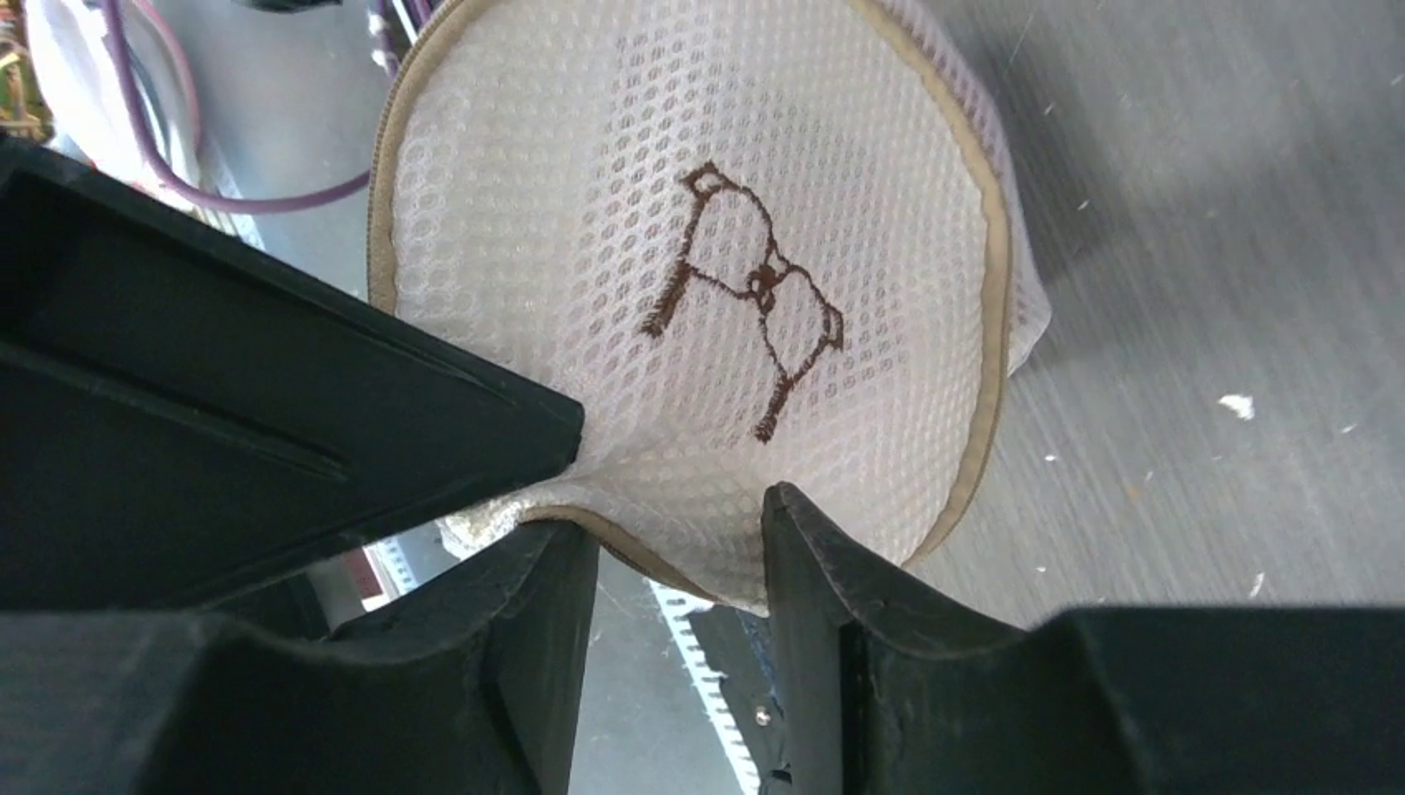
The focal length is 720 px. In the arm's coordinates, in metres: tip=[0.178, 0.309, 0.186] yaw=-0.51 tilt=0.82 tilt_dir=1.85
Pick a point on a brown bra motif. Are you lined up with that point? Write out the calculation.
Brown bra motif: at (748, 274)
Spot straight below the gripper: (679, 493)
Error right in the picture ≈ -0.002 m
Error up in the picture ≈ 0.042 m
Picture right, in the arm's axes = (cos(yaw), sin(yaw)) = (cos(-0.51), sin(-0.51)) = (0.873, -0.488)
Picture up, in the arm's axes = (-sin(yaw), cos(yaw)) = (0.488, 0.873)
Move = error right * picture right + error up * picture up = -0.002 * (0.873, -0.488) + 0.042 * (0.488, 0.873) = (0.019, 0.038) m
Goal = tip + move = (0.178, 0.309) + (0.019, 0.038) = (0.197, 0.347) m
Distance to move = sqrt(0.019^2 + 0.038^2) = 0.042 m
Lined up (within 0.02 m)? 0.042 >= 0.02, so no
